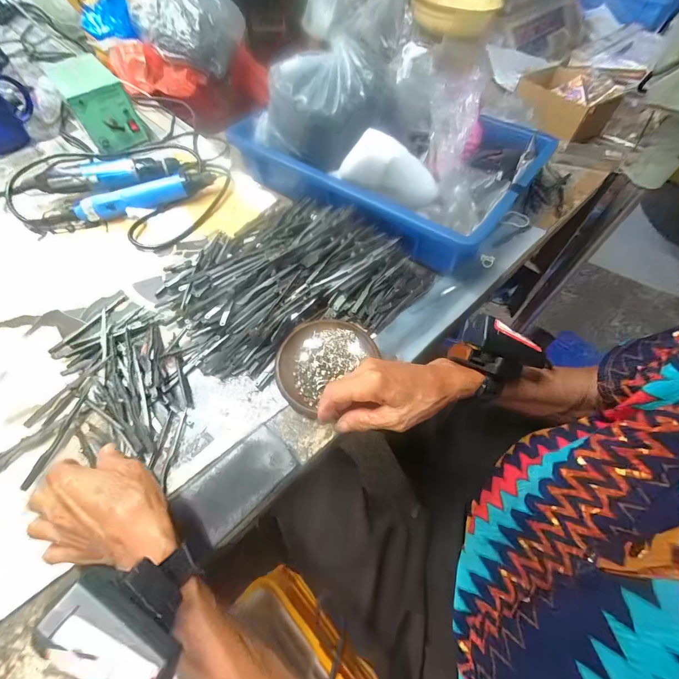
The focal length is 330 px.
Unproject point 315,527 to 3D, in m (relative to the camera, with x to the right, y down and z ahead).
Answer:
(-0.026, 0.207, 0.361)

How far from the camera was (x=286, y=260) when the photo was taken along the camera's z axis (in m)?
0.393

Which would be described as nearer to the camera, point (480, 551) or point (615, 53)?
point (480, 551)

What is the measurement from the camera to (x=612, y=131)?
24.70 inches

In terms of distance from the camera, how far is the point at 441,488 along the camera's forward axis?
38.9 centimetres

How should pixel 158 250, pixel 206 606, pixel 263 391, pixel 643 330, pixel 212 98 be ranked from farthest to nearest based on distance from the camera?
pixel 643 330, pixel 212 98, pixel 158 250, pixel 263 391, pixel 206 606

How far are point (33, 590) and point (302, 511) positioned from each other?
234 mm

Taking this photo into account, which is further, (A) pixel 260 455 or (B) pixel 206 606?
(A) pixel 260 455

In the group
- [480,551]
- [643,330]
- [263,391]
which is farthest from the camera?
[643,330]

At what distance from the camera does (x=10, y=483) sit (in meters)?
0.317

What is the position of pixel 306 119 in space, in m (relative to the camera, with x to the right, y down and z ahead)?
(-0.041, -0.277, 0.409)

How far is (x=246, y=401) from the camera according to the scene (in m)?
0.360

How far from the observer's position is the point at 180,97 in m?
0.706

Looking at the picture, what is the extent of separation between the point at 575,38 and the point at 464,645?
4.176 feet

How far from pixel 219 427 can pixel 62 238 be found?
0.408 meters

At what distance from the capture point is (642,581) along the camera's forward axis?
0.549 ft

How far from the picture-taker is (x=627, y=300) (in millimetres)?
1195

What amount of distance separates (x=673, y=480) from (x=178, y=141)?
0.791 m

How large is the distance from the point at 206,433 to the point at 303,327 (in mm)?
155

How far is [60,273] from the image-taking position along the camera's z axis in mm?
462

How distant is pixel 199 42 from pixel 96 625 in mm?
960

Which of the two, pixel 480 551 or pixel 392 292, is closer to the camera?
pixel 480 551

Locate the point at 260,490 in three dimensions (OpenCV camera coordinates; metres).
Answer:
(-0.073, 0.140, 0.303)
